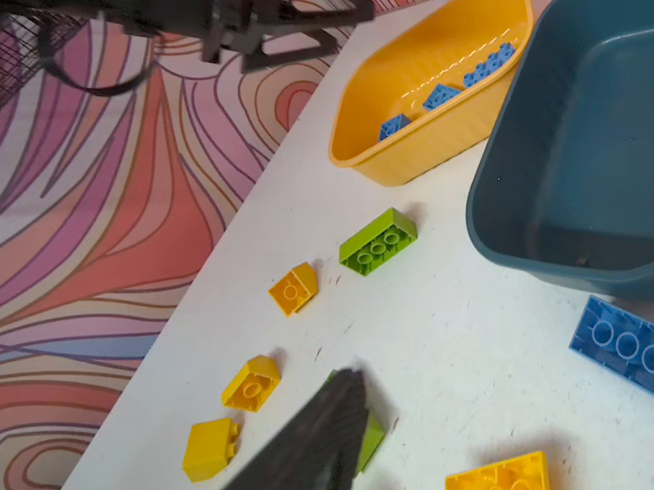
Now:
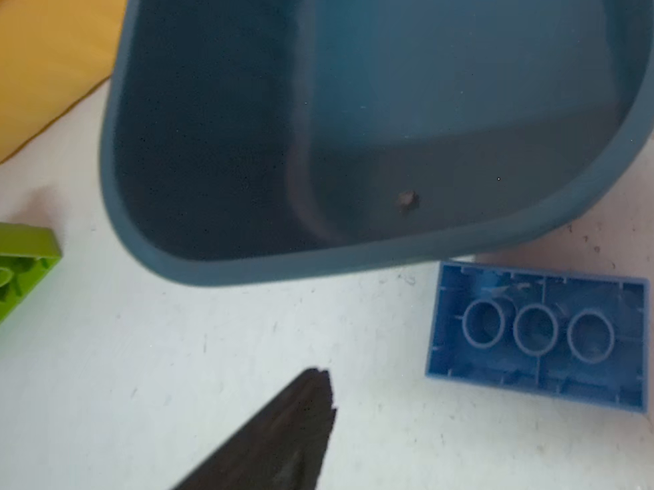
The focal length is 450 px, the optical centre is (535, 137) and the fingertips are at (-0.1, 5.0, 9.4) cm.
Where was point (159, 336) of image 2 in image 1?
[449, 292]
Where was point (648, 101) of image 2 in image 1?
out of view
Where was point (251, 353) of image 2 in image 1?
[488, 315]
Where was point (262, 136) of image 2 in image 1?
[522, 207]
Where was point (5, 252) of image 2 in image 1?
[402, 227]
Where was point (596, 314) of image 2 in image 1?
out of view
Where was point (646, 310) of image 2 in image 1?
out of view
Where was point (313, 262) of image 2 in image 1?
[531, 264]
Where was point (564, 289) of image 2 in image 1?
[647, 331]
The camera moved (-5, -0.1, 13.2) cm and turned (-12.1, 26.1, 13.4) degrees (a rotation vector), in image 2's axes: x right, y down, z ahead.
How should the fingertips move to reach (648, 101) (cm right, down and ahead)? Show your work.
Same point in image 1: out of view, so can't triangulate
Depth by eye ~ 9.5 cm
Right of the camera = (x - centre x) * depth / focal length = (648 - 535) * 9.5 / 450 = 2.4 cm
Down from the camera = (y - centre y) * depth / focal length = (101 - 137) * 9.5 / 450 = -0.8 cm
From the fingertips = (right, down, depth) - fingertips = (2.4, -0.8, 9.5) - (-0.1, 5.0, 9.4) = (2.5, -5.8, 0.1) cm
Between the fingers? no
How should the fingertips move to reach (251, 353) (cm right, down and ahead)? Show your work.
Same point in image 1: (488, 315)
Lens distortion: small
With the camera's turn undone = (488, 315) rotated by (12.1, -26.1, -13.4) degrees = (305, 260)
Disparity in y = 260 - 353 = -93 px
Pixels from centre = 260 - 137 = 123 px
Depth = (focal length * move down - pixels from centre * move ahead) / disparity = (450 * (-0.1) - 123 * 13.2) / (-93) = (-45 - 1623.6) / (-93) = -1668.6 / (-93) = 17.9 cm
Right of the camera ~ -11.3 cm
Down from the camera ~ 8.0 cm
From the fingertips = (right, down, depth) - fingertips = (-11.3, 8.0, 17.9) - (-0.1, 5.0, 9.4) = (-11.2, 3.0, 8.5) cm
Between the fingers? no
